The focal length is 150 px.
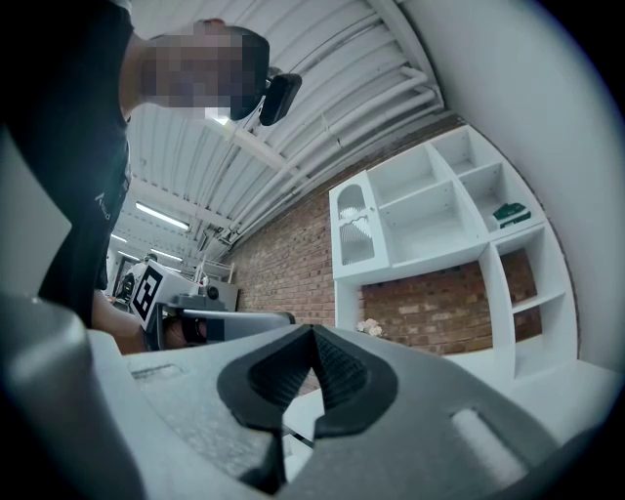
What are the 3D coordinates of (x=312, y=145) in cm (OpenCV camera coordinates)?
(-1.3, -104.0, 131.3)

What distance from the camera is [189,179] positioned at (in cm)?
202.6

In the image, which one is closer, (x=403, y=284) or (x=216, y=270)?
(x=403, y=284)

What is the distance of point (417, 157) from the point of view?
29.02 inches

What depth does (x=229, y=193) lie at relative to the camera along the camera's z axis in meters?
2.418

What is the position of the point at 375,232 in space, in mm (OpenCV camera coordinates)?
(310, -82, 703)

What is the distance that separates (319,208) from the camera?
165.6 cm

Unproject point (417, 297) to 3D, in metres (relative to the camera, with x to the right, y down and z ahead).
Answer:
(0.605, 0.280, 0.736)

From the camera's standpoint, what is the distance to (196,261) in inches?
193.08

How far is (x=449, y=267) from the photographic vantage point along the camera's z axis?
2.001ft

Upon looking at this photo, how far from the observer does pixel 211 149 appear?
1623 millimetres

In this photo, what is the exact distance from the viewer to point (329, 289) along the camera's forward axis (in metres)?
1.205

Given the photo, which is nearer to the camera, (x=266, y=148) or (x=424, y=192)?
(x=424, y=192)

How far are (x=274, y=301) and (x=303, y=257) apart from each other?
0.637m

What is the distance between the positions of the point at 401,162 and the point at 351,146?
0.771m

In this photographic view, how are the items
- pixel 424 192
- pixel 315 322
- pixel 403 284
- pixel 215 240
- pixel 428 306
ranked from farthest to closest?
1. pixel 215 240
2. pixel 315 322
3. pixel 403 284
4. pixel 428 306
5. pixel 424 192

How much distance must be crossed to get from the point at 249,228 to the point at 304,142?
169.0 cm

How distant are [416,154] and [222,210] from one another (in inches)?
131.75

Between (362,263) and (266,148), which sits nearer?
(362,263)

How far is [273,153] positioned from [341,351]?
214.7 centimetres

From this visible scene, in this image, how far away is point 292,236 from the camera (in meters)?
1.844

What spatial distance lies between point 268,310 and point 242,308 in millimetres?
804

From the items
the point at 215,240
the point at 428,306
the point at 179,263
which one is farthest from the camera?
the point at 179,263
